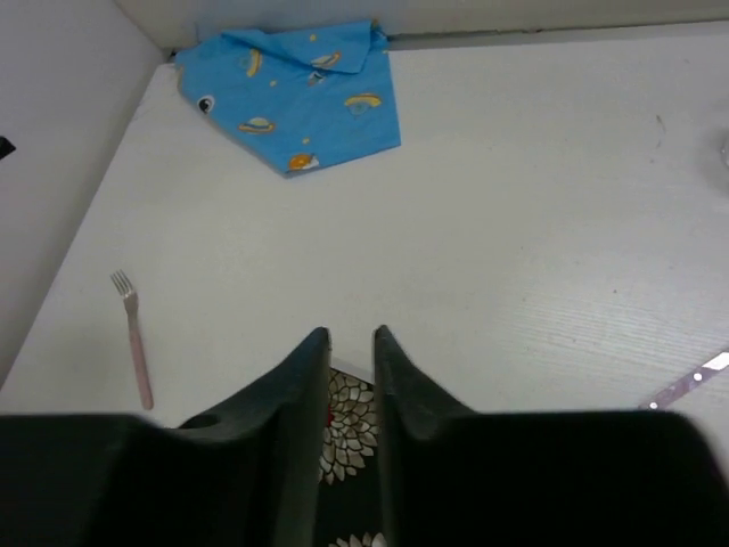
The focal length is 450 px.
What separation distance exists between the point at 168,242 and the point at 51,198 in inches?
9.50

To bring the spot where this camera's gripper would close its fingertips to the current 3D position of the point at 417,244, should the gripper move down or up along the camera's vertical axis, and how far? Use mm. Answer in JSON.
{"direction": "up", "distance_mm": 57}

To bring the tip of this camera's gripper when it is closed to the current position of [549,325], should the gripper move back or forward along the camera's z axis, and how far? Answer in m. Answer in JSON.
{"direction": "forward", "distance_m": 0.305}

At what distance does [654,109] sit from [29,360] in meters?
0.92

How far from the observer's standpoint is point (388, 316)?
514 mm

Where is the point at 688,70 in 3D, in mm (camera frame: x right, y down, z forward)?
(361, -232, 499)

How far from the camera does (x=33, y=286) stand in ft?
2.40

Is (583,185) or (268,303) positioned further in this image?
(268,303)

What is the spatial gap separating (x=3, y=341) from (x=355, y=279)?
1.951 ft

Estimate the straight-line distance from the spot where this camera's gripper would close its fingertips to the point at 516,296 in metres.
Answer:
0.36

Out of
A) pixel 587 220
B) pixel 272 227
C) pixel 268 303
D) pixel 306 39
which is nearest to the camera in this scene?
pixel 587 220

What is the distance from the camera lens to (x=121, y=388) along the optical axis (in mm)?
610

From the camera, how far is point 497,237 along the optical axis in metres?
0.50

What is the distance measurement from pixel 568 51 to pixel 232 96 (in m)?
0.50

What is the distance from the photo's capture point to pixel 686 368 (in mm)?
401

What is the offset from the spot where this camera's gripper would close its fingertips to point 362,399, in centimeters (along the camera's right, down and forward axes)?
(0.1, 11.0, 32.6)

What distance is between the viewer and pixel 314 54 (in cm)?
69.2

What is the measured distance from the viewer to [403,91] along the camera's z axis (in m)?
0.62

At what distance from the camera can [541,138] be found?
530mm

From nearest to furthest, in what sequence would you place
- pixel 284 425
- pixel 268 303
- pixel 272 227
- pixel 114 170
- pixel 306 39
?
1. pixel 284 425
2. pixel 268 303
3. pixel 272 227
4. pixel 306 39
5. pixel 114 170

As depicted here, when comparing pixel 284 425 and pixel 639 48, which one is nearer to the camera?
pixel 284 425

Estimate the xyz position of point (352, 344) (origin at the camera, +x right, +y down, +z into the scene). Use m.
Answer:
(-0.016, 0.078, 0.517)

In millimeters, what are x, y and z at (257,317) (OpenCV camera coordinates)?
(-138, 52, 572)

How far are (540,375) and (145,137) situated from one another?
2.434 feet

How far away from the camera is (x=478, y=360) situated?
1.525 feet

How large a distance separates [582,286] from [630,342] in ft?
0.23

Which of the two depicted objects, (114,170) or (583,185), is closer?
(583,185)
